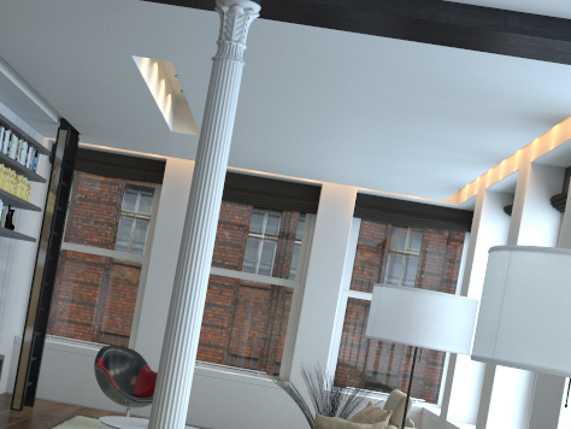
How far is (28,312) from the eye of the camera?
10791 millimetres

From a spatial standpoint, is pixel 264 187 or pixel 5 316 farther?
pixel 264 187

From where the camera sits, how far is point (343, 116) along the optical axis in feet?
27.3

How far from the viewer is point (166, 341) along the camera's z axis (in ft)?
17.1

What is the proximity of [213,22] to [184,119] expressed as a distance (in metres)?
4.21

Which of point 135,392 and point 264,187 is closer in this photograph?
point 135,392

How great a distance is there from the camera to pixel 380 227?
12732 mm

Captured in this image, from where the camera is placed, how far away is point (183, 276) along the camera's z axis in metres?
5.21

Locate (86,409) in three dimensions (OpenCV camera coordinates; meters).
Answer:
(-2.27, 2.22, 11.94)

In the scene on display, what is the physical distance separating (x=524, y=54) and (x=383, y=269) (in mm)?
7276

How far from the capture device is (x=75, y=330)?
12.5 m

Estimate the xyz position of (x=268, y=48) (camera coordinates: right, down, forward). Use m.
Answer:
(-0.11, -1.00, 6.63)

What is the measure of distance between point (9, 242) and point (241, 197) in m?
2.80

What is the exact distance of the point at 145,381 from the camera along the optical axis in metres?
10.8

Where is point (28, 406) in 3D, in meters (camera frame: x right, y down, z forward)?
(-2.76, 2.06, 11.21)

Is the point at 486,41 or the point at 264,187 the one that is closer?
the point at 486,41

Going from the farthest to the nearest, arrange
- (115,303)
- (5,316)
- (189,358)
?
1. (115,303)
2. (5,316)
3. (189,358)

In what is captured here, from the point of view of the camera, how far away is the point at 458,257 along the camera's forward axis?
1271cm

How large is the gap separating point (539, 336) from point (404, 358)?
9475 mm

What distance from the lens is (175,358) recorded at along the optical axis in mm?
5163

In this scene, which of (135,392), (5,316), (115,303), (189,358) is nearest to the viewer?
(189,358)

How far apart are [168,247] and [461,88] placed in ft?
19.9

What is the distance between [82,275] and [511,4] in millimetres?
8391
